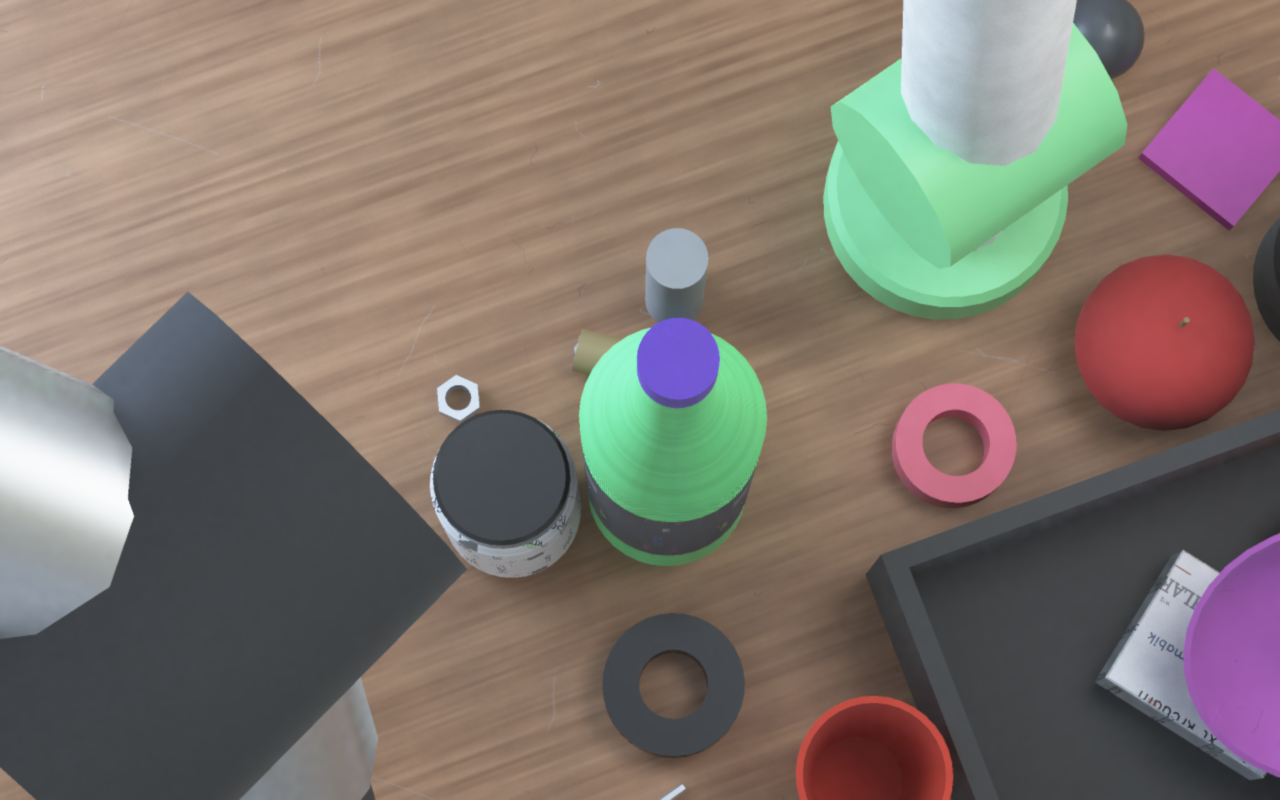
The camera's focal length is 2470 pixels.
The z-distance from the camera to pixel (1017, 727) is 1158 mm.
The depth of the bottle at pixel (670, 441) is 951 mm.
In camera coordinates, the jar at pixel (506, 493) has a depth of 1076 mm.
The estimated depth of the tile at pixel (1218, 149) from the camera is 1205 mm.
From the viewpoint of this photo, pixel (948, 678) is 1091 mm away.
